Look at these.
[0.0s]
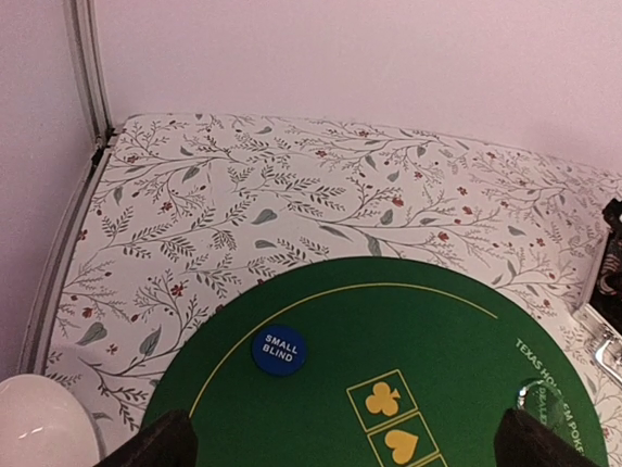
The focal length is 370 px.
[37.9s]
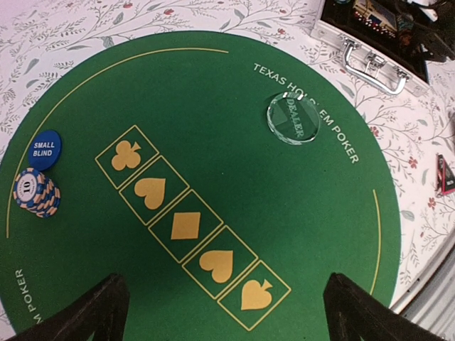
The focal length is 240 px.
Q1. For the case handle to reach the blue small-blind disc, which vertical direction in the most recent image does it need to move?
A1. Down.

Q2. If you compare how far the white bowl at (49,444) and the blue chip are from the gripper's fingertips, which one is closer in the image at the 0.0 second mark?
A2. The blue chip.

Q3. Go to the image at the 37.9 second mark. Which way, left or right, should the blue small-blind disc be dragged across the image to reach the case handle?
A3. Right.

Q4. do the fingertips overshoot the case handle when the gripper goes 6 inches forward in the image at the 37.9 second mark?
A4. No.

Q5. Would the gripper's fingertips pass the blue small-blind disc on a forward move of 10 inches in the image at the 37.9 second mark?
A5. Yes.

